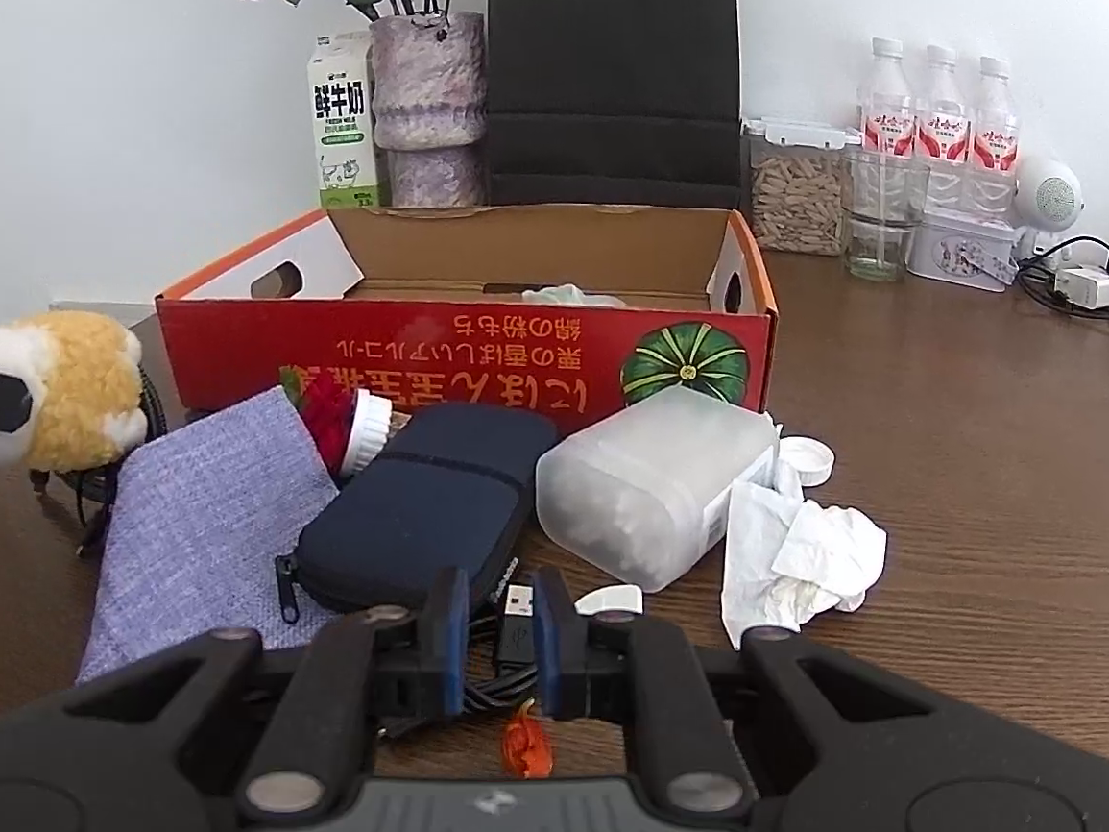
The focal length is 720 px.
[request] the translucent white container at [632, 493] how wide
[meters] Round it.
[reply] 0.06
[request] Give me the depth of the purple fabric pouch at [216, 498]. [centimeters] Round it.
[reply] 25
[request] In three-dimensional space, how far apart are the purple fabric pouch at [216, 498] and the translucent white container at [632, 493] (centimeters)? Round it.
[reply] 15
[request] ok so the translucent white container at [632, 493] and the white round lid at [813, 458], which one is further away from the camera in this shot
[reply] white round lid
